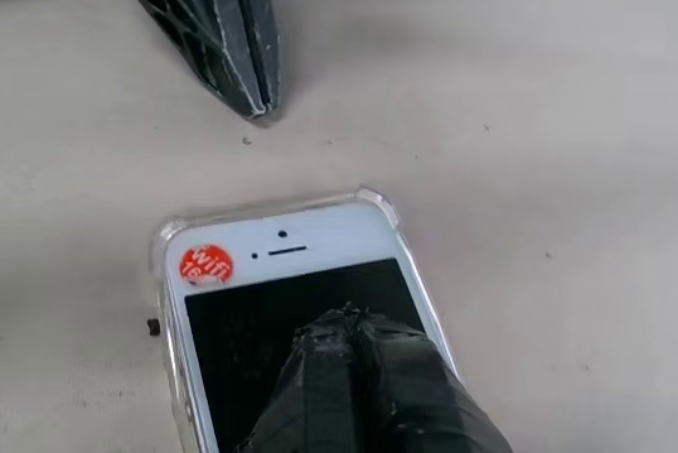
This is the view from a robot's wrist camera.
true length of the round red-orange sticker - 1 centimetre
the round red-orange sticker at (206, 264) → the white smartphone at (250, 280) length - 1 centimetre
